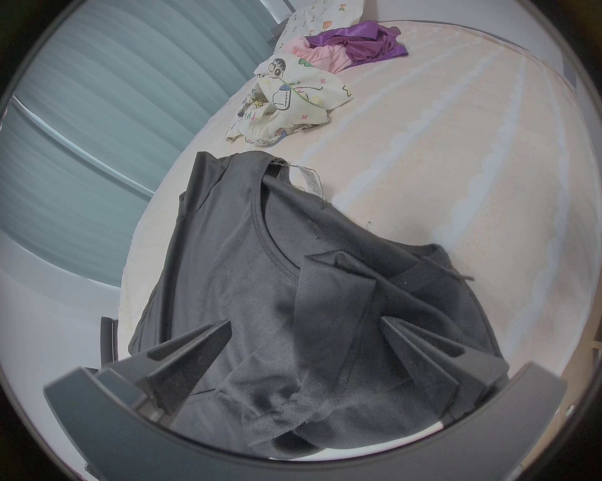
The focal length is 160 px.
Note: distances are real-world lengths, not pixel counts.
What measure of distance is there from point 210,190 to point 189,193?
47mm

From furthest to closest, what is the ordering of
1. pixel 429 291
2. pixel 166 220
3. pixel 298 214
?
pixel 166 220 → pixel 298 214 → pixel 429 291

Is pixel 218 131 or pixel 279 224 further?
pixel 218 131

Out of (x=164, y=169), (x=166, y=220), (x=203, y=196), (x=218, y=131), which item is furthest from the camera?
(x=164, y=169)

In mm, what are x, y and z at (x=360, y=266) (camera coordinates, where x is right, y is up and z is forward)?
(37, -16, 97)

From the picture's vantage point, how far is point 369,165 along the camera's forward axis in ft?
0.420

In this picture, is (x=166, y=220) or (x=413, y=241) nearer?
(x=413, y=241)

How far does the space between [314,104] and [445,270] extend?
193 millimetres

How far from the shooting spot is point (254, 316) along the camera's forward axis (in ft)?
0.415

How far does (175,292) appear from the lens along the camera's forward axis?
209mm

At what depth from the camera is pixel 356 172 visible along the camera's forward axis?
0.436 ft

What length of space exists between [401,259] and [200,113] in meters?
1.581

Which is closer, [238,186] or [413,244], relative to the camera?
[413,244]

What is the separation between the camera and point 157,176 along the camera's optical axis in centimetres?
107.5

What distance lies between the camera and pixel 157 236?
0.390 metres

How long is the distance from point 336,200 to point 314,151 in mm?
78

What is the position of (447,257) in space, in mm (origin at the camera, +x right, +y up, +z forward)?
(85, -10, 74)

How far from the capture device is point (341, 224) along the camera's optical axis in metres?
0.110

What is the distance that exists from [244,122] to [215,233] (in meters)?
0.161

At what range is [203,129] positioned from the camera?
0.739m

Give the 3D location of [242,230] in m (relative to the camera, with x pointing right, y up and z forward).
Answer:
(-0.061, 0.011, 0.166)

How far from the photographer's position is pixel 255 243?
15.3 centimetres

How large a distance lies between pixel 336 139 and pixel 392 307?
6.68 inches
